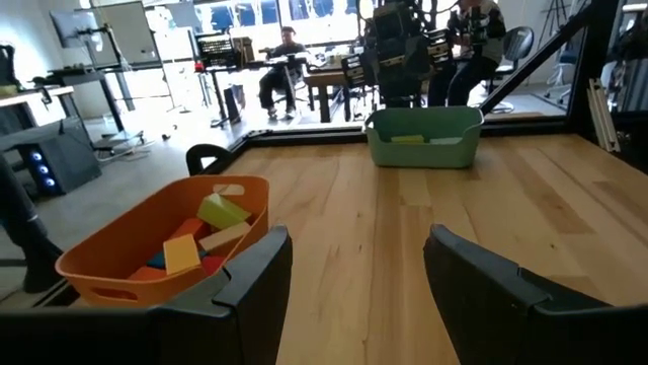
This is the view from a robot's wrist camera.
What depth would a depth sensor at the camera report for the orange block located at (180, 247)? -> 316 mm
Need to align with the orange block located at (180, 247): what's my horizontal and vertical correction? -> Left by 152 mm, down by 109 mm
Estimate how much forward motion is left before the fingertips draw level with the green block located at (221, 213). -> 266 mm
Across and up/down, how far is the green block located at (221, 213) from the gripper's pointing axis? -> Left by 140 mm, down by 112 mm
